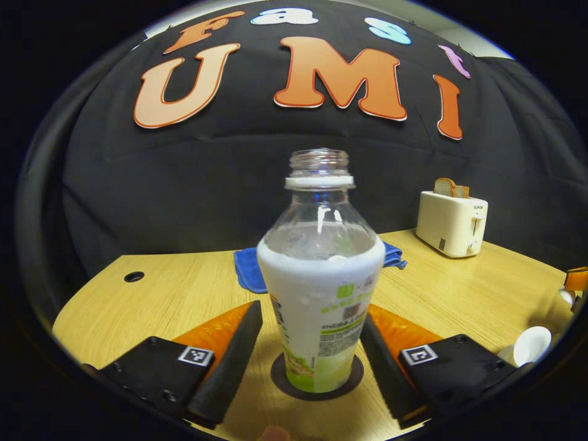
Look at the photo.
### How far into the scene is the table near <171, 300>, counting from the camera (m)?
approximately 0.266 m

### How far into the scene is point <289, 270>, counting from the camera (m)?
approximately 0.073 m

### How far into the scene is point <369, 289>, counting from the camera (m)?
approximately 0.079 m

### How far into the scene is point <368, 97>, counting from the camera (m)?
approximately 0.367 m

### How far into the scene is point <327, 114>, counting from the camera (m)?
approximately 0.387 m

### How far into the scene is point <392, 248>, counting from the camera (m)?
approximately 0.370 m

